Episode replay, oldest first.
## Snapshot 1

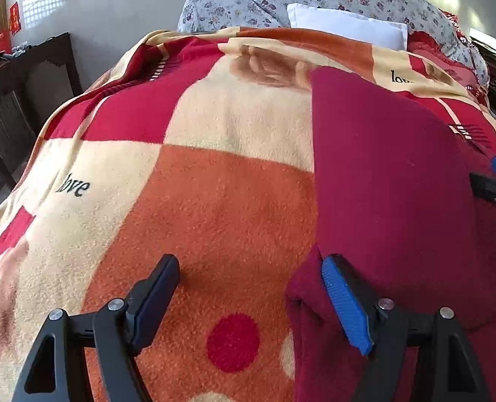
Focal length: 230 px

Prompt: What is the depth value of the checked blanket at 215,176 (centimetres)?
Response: 15.4 centimetres

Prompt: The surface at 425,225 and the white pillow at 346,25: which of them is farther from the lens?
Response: the white pillow at 346,25

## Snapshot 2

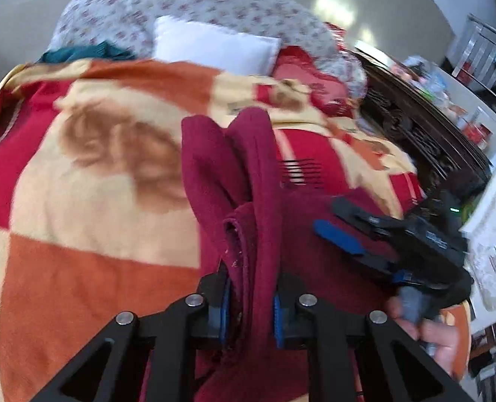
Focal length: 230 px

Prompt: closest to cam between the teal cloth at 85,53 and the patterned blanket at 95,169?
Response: the patterned blanket

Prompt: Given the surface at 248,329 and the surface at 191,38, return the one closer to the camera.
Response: the surface at 248,329

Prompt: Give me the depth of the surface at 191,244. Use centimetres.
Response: 20.7 centimetres

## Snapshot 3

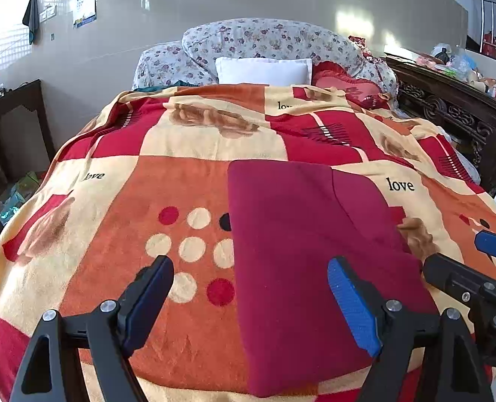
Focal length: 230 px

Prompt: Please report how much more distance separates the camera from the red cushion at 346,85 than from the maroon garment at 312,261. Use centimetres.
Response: 69.6 centimetres

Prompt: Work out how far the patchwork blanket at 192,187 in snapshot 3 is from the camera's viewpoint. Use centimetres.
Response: 33.6 centimetres

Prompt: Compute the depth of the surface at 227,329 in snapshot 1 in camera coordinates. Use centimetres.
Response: 10.7 centimetres

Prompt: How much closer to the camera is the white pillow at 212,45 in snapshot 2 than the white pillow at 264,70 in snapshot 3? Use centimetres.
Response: 25.2 centimetres

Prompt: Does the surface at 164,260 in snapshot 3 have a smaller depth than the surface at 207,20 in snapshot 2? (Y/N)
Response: Y

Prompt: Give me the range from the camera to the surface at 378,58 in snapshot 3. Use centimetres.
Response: 94.3 centimetres

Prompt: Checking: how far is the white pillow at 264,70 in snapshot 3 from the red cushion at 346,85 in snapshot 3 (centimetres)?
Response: 38.3 centimetres

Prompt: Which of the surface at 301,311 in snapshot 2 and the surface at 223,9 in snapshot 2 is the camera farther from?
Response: the surface at 223,9 in snapshot 2

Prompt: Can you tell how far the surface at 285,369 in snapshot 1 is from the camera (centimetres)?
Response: 9.5 centimetres

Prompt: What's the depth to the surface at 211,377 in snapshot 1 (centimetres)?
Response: 9.0 centimetres

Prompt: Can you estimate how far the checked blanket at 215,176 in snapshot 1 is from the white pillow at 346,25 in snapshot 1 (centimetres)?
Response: 68.1 centimetres

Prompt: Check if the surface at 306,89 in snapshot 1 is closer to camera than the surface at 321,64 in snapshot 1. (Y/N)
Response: Y

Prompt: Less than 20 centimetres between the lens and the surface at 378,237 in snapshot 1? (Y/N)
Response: Y

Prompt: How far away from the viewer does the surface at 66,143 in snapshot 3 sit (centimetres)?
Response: 39.6 centimetres

